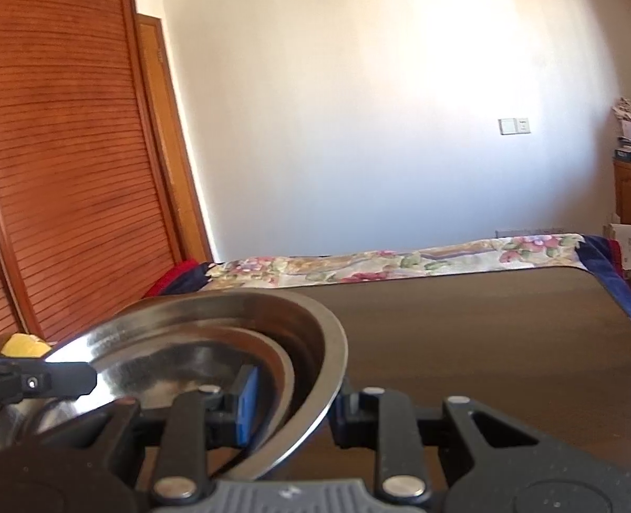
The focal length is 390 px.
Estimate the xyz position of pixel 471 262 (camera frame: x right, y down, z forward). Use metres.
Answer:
(0.493, 0.013, 1.162)

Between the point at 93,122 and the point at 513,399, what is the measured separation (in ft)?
4.184

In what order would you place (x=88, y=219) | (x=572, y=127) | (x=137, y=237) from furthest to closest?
(x=572, y=127)
(x=137, y=237)
(x=88, y=219)

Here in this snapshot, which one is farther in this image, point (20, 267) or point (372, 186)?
point (372, 186)

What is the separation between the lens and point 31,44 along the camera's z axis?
776 millimetres

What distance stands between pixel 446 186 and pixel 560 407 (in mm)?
1836

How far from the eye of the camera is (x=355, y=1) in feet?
5.713

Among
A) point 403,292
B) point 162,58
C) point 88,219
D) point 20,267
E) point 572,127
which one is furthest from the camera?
point 162,58

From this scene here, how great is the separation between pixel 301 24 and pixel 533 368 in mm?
2122

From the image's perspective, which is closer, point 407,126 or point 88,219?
point 88,219

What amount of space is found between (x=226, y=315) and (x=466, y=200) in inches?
75.37

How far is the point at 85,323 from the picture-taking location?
0.969m

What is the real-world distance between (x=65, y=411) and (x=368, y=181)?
6.482 ft

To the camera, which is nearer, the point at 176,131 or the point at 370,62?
the point at 370,62

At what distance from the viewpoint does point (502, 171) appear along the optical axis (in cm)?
178.1

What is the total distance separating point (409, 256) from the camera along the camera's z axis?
1338 mm

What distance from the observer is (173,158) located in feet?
7.021

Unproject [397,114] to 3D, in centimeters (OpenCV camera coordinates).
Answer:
(42.3, -72.9, 187.4)

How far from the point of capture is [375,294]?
1.396ft

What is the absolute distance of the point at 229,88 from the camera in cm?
209.3

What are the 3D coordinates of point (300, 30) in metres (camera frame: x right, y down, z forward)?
(-0.064, -1.242, 1.873)

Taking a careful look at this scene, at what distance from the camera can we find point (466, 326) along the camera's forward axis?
322 mm

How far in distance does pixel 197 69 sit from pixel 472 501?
2.495 meters
